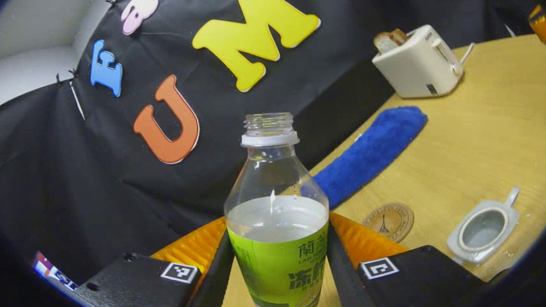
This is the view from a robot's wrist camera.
depth order the point at 287,170 vs the point at 381,31 - farther	The point at 381,31
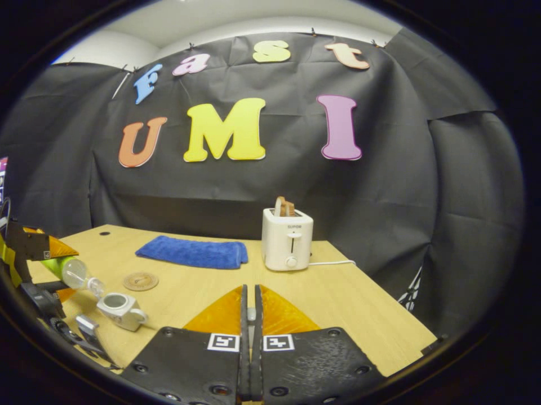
depth order the point at 286,121 vs the toaster at 288,240 - farther	The point at 286,121
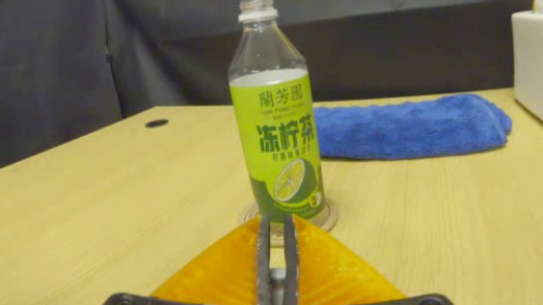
depth order the wooden table at 83,231 vs the blue towel at 409,128 - farther	The blue towel
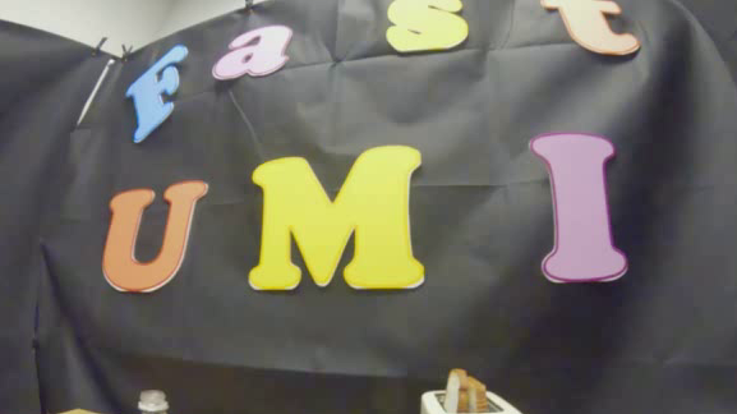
depth order the point at 438,234 vs the point at 441,76 - farther	The point at 441,76
